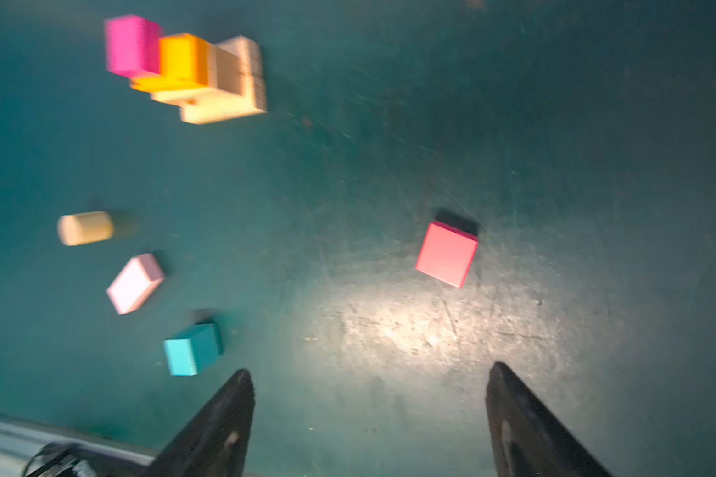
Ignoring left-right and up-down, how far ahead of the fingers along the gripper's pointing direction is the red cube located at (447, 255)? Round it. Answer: Roughly 0.10 meters.
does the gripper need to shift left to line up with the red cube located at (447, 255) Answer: No.
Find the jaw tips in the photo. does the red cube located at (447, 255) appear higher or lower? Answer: Higher.
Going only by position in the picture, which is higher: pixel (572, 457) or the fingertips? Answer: The fingertips.
